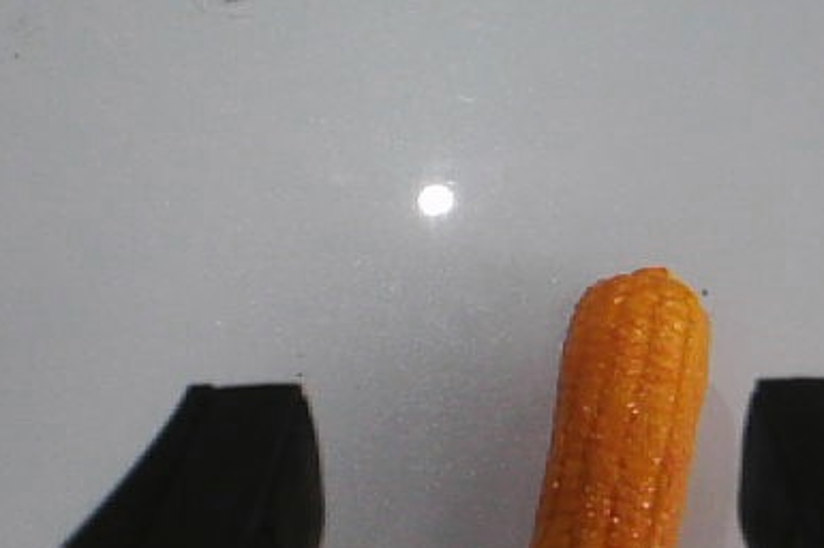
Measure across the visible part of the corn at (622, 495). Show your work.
Actual size ≈ 3.9 cm
Edge pixels: (545, 483), (684, 506)
Size in the image = √((684 - 545)² + (506 - 483)²) = 141 px
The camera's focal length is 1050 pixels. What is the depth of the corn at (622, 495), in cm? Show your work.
Depth = focal length · actual size / size in the image = 1050 · 3.9 / 141 = 29.0 cm
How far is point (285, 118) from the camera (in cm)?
41.8
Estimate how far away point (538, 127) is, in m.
0.406
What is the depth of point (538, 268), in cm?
37.4
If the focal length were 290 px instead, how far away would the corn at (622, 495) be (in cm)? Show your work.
Depth = focal length · actual size / size in the image = 290 · 3.9 / 141 = 8.0 cm
